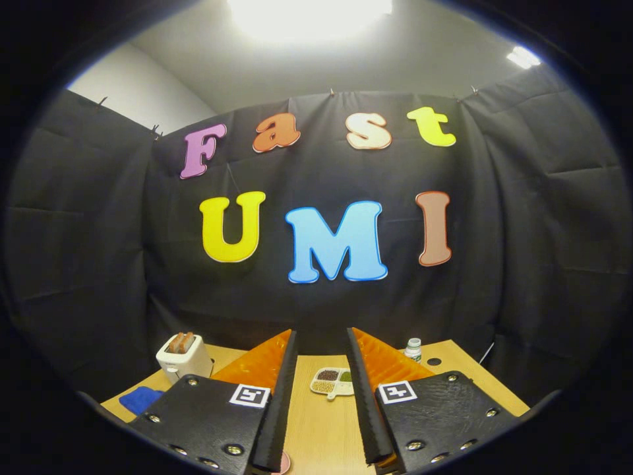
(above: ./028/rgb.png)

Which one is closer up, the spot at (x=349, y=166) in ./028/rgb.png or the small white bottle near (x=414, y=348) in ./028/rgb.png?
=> small white bottle near (x=414, y=348) in ./028/rgb.png
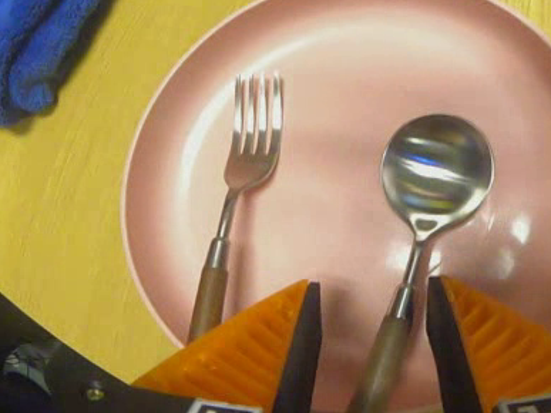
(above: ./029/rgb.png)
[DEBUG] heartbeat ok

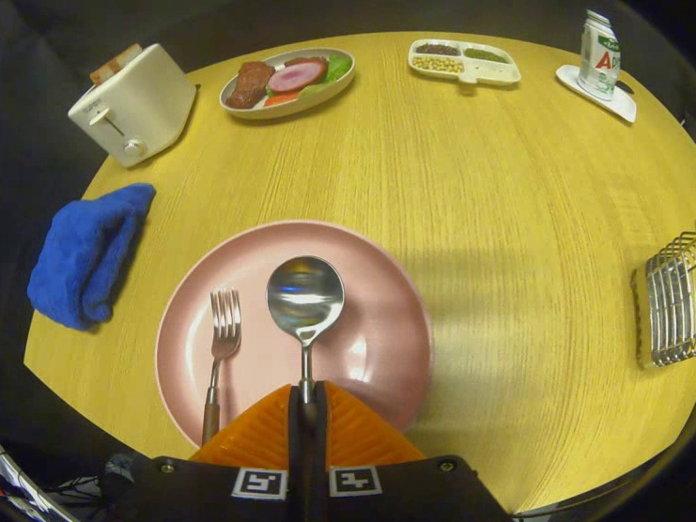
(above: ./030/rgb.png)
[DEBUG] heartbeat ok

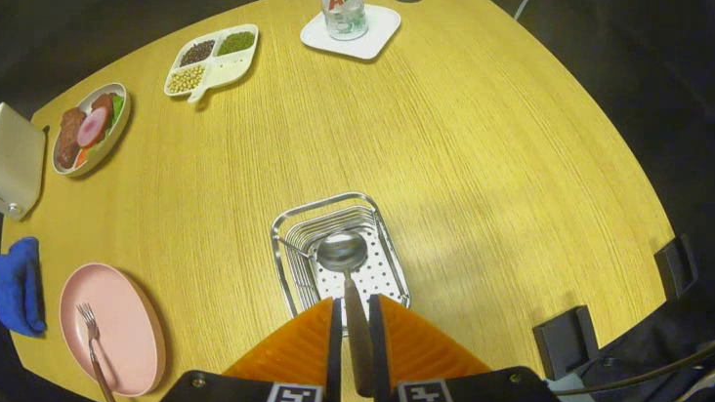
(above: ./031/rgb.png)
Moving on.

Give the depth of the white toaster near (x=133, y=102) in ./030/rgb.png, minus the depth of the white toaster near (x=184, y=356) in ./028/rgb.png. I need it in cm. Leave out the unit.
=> -15.4
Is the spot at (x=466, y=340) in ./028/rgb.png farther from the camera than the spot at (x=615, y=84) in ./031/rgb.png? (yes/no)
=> yes
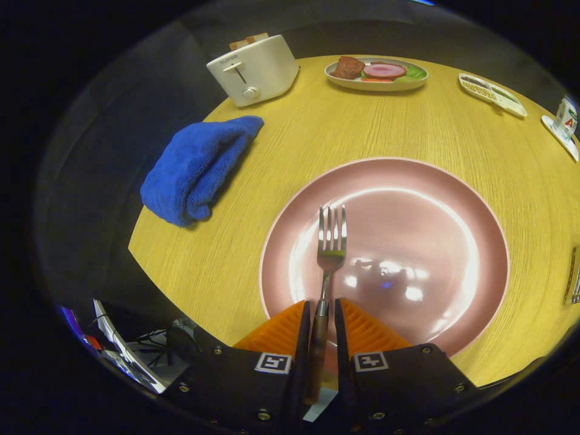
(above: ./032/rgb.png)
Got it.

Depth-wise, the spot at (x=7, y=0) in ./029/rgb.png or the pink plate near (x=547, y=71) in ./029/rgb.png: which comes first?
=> pink plate near (x=547, y=71) in ./029/rgb.png
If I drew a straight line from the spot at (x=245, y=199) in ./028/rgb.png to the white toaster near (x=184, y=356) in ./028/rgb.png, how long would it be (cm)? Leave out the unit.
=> 60.9
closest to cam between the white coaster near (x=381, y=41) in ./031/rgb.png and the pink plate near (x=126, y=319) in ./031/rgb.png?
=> pink plate
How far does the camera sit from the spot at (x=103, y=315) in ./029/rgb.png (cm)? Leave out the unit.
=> 23.4
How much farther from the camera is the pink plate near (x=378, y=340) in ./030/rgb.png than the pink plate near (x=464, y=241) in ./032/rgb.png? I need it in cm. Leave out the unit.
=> 8.5
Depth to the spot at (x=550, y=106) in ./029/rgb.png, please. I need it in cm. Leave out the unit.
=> 15.6
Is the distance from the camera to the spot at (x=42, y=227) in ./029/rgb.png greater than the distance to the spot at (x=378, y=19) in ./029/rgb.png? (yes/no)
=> yes
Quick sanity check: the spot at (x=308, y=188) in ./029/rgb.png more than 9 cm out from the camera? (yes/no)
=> yes
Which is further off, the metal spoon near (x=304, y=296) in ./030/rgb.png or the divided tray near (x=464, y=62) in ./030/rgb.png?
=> divided tray
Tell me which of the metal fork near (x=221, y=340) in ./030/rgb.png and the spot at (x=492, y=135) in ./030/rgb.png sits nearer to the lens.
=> metal fork near (x=221, y=340) in ./030/rgb.png
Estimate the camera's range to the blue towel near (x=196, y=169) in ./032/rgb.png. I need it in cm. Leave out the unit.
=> 19.7
